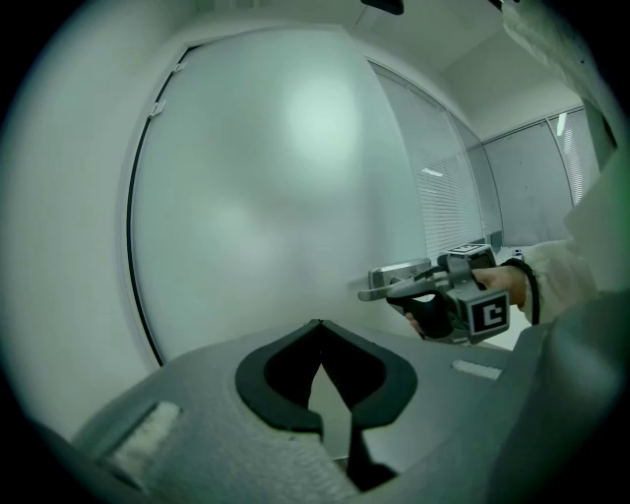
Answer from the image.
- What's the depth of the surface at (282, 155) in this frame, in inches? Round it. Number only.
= 16
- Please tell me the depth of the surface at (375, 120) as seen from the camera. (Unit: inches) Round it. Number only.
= 21
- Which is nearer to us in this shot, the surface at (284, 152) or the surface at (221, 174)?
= surface at (221, 174)
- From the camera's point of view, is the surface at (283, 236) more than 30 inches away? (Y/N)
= N.
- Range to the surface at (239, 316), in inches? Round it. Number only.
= 15
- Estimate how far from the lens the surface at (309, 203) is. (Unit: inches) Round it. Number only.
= 18
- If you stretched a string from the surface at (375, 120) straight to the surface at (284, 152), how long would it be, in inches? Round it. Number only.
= 19
